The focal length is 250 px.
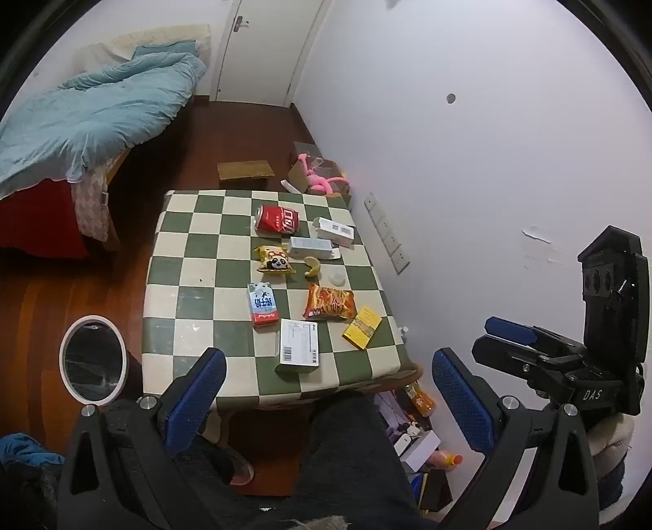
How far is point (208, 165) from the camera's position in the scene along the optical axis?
4.377 feet

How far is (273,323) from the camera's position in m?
0.483

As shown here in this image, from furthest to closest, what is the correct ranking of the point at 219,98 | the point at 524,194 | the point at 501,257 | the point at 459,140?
the point at 219,98 → the point at 459,140 → the point at 501,257 → the point at 524,194

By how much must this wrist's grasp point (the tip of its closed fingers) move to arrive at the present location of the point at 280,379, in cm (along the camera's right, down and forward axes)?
(-8.9, 15.4, 29.4)

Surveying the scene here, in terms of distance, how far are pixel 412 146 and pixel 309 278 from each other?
2.401 feet

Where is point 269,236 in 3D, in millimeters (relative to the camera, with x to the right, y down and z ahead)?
(-147, -100, 610)

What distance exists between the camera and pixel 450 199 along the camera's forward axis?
760mm

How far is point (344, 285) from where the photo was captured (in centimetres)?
60.3

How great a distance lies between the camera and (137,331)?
70.5cm

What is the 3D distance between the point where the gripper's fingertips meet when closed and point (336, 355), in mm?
381

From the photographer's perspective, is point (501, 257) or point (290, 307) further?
point (501, 257)

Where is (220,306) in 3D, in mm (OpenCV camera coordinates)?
(-215, 59, 462)

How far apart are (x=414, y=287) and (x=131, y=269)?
3.870 ft

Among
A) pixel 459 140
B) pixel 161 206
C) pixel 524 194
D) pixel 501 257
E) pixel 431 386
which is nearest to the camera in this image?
pixel 524 194

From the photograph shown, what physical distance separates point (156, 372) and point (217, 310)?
6.93 inches

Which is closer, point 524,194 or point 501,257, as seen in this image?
point 524,194

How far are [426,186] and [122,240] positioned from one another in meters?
1.336

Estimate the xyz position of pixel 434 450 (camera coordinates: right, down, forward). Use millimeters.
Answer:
(410, 676, 733)

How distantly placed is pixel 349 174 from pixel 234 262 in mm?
1051

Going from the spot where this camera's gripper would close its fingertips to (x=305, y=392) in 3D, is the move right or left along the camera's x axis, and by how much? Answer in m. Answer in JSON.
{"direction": "left", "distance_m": 0.042}

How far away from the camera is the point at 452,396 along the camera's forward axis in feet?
0.303

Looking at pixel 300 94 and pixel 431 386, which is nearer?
pixel 431 386

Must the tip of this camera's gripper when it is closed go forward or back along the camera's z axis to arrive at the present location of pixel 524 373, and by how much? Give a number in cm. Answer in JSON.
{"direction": "back", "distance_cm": 2.3}

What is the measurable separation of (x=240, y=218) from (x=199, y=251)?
14.9cm

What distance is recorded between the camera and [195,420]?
0.078 m

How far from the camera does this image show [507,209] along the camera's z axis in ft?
1.861

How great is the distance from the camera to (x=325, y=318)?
53.3cm
